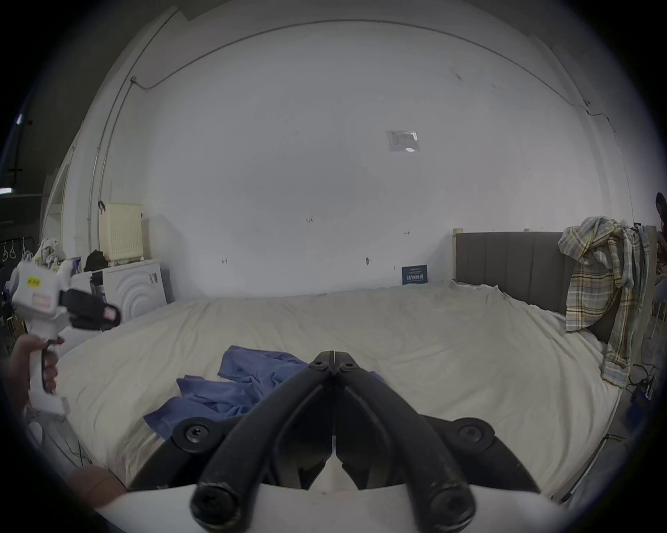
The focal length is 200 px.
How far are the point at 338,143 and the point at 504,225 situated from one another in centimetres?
139.2

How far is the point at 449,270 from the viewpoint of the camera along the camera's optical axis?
1.20m

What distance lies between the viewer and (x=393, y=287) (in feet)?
3.73

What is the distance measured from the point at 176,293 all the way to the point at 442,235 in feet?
6.87

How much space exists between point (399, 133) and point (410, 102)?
0.33m

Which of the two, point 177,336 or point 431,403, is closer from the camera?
point 431,403

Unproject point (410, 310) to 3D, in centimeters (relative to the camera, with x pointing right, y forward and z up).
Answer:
(31.0, 74.8, -17.5)

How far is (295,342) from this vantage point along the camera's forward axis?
0.59 metres

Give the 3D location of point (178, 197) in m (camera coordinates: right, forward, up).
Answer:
(-1.246, 1.212, 0.554)

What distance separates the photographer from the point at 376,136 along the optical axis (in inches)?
43.69

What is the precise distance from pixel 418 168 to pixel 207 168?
1.51 meters

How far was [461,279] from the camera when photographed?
102.6cm

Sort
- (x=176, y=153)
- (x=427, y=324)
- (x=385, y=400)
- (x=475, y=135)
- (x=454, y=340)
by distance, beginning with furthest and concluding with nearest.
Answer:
(x=176, y=153)
(x=475, y=135)
(x=427, y=324)
(x=454, y=340)
(x=385, y=400)

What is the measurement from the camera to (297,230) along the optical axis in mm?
1213

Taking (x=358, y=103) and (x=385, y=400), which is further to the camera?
(x=358, y=103)

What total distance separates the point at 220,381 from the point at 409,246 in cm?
119.0

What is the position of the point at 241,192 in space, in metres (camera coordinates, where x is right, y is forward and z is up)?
(-0.624, 1.194, 0.504)

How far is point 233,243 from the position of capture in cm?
124.0

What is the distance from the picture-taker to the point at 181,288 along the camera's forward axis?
1.31 m

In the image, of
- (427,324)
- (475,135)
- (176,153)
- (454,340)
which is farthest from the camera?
(176,153)

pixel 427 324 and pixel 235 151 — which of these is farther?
pixel 235 151

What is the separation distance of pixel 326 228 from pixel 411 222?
54.6cm

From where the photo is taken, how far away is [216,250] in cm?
125.2
